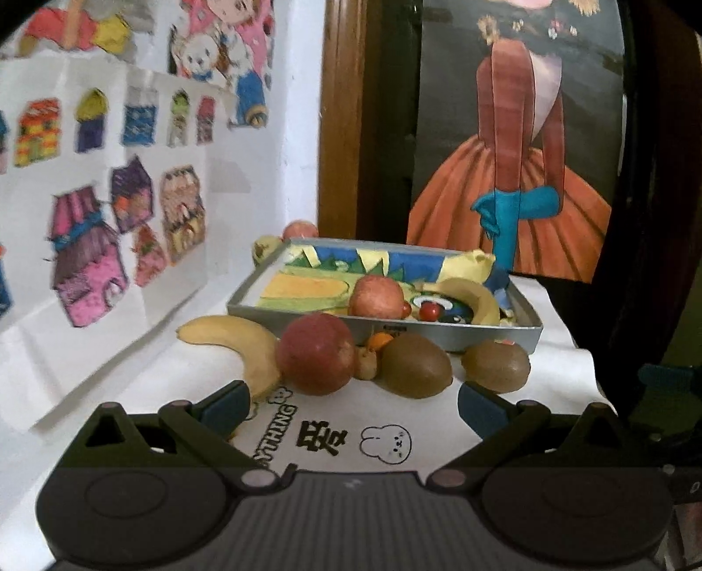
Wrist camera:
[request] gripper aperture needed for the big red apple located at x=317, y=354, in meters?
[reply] 0.065 meters
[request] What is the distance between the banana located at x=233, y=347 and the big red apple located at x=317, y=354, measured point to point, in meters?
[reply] 0.117 meters
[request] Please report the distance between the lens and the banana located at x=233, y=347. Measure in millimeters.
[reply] 314 millimeters
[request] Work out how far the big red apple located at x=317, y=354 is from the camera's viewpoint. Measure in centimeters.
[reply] 24.6 centimeters
